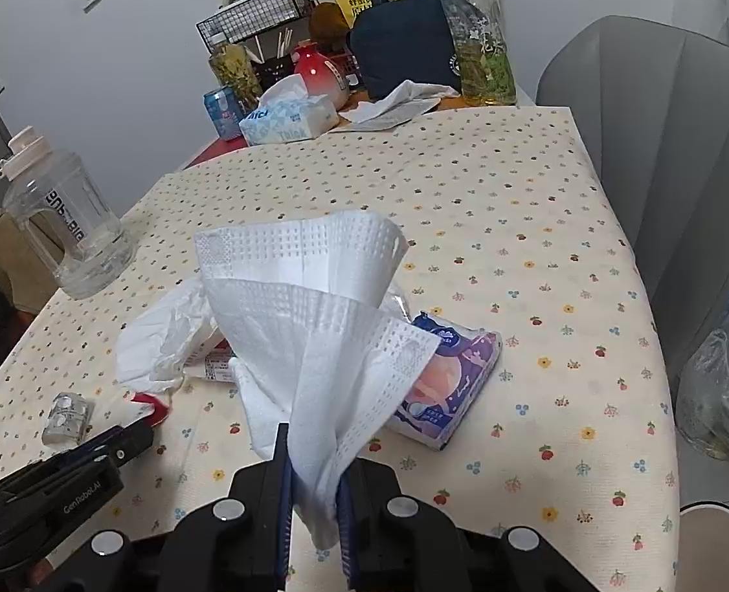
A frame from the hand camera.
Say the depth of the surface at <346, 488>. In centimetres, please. 8.7 centimetres.
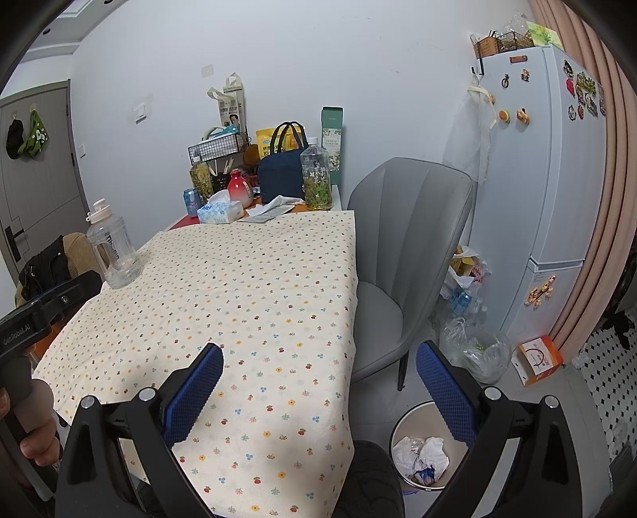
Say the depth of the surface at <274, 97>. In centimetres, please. 89.7 centimetres.
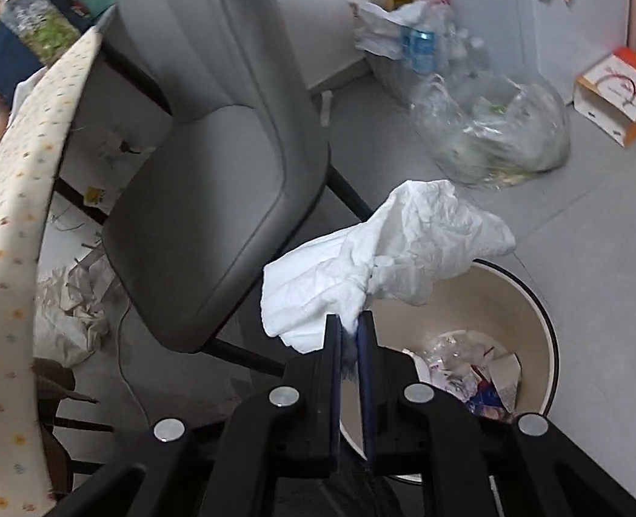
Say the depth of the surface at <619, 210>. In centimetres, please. 65.3 centimetres.
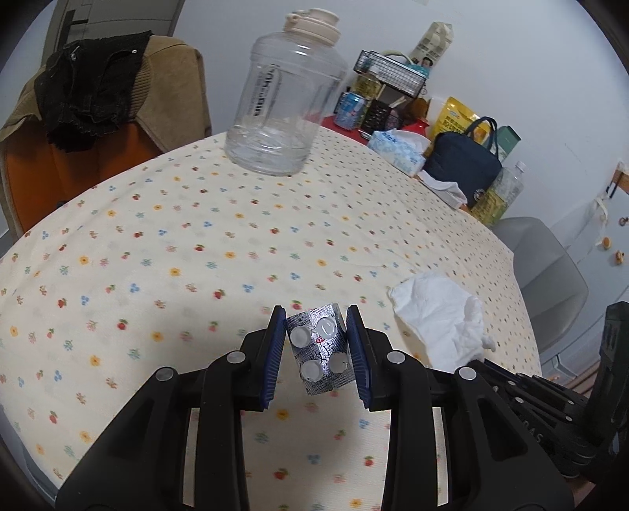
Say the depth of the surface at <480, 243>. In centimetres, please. 44.8 centimetres.
